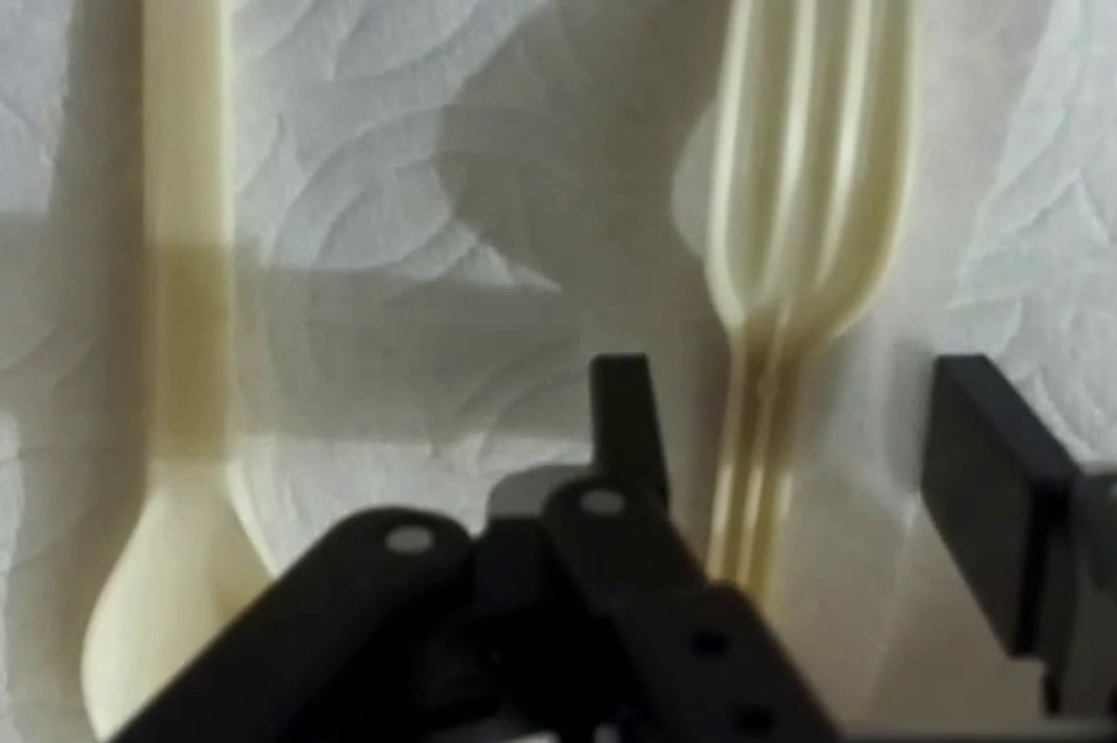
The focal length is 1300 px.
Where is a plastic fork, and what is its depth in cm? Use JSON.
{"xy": [793, 271], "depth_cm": 16.5}
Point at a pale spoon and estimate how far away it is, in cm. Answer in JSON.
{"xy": [190, 211], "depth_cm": 17.1}
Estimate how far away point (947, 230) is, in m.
0.163
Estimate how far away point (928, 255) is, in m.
0.165
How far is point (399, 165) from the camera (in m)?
0.172
